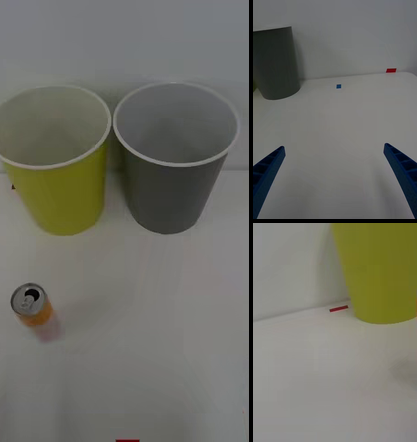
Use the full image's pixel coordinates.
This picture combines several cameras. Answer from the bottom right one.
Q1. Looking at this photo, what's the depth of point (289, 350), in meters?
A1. 0.492m.

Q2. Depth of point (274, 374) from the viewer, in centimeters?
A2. 42.9cm.

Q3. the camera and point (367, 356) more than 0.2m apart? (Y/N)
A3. Y.

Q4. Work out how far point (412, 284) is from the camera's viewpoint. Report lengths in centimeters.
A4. 47.4cm.

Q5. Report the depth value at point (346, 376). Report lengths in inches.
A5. 15.3in.

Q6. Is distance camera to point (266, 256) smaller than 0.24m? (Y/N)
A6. N.

